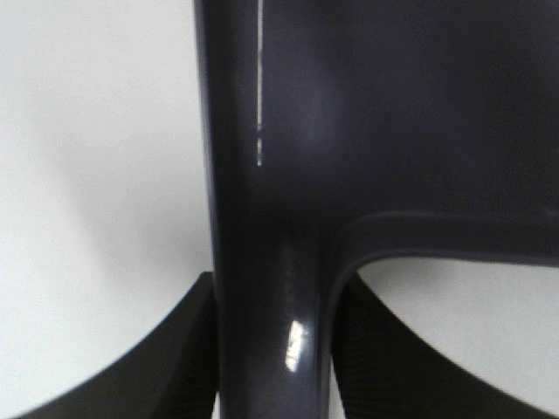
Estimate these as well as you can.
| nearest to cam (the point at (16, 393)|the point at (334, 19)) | The point at (334, 19). |
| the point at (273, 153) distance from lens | 5 in. |
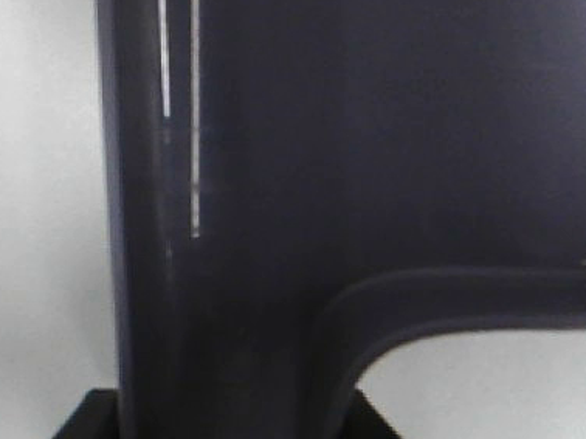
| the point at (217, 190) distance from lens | 5 in. |
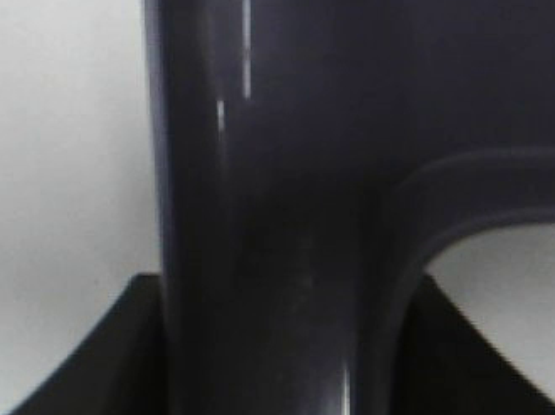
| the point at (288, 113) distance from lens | 5 in. |
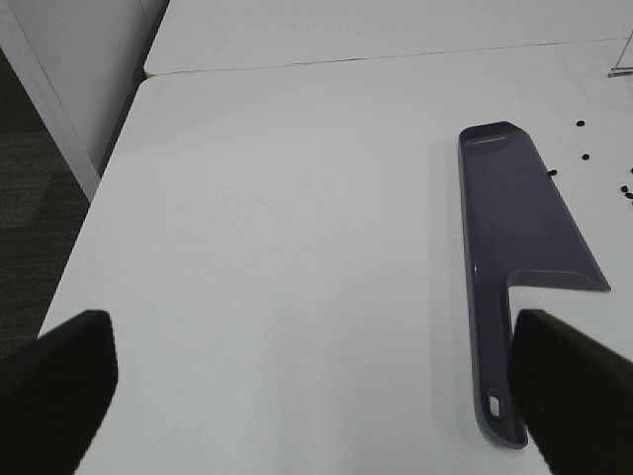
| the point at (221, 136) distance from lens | 23 in. |
